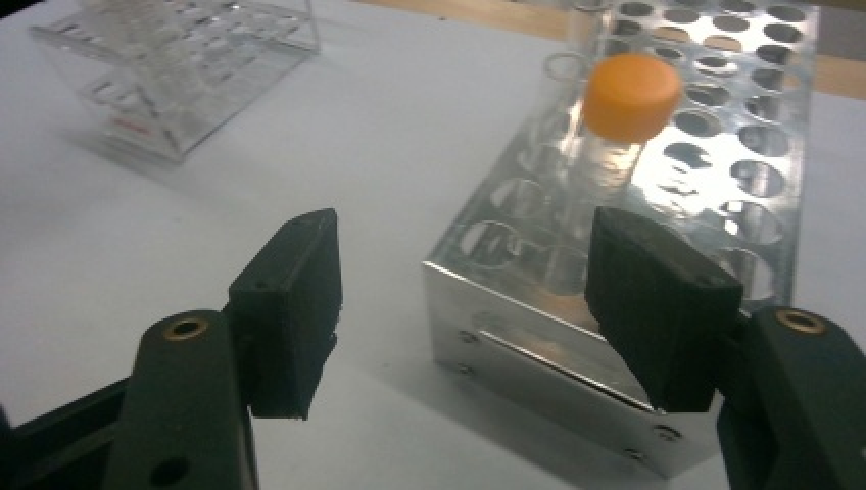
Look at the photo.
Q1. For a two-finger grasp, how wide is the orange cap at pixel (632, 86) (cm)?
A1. 1.9 cm.

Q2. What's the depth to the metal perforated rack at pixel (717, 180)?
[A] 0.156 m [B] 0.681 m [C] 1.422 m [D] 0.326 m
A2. [A] 0.156 m

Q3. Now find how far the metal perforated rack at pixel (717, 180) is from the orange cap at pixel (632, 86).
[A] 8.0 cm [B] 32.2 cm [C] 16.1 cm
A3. [A] 8.0 cm

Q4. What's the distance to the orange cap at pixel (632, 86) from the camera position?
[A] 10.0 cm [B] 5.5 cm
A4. [A] 10.0 cm

